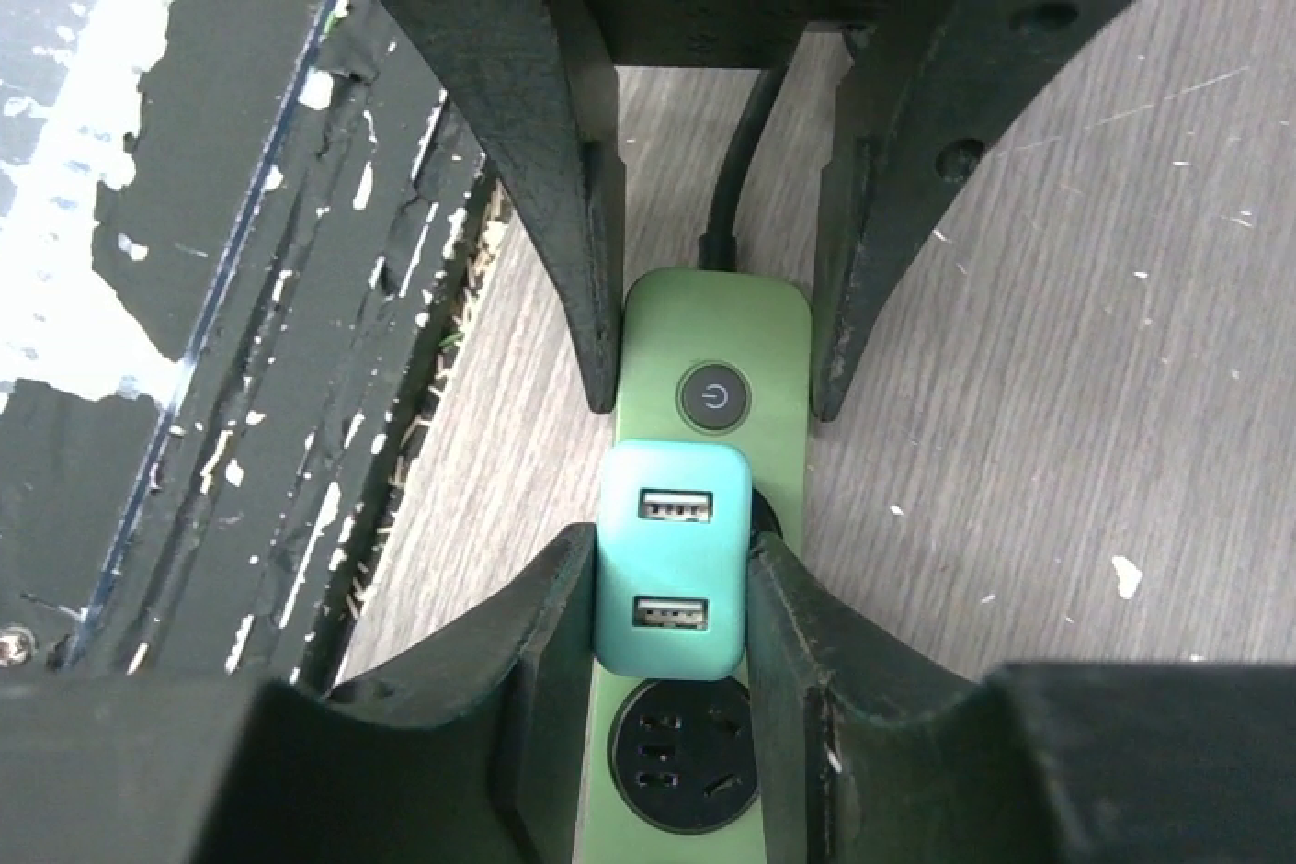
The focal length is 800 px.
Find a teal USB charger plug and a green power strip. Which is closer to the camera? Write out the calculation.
Teal USB charger plug: pixel (673, 519), depth ≈ 13.4 cm
Green power strip: pixel (717, 326), depth ≈ 18.7 cm
Compare the depths: 13.4 < 18.7
Closer to the camera: teal USB charger plug
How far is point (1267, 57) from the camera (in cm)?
22.3
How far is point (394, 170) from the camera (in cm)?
22.6
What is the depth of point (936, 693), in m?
0.07
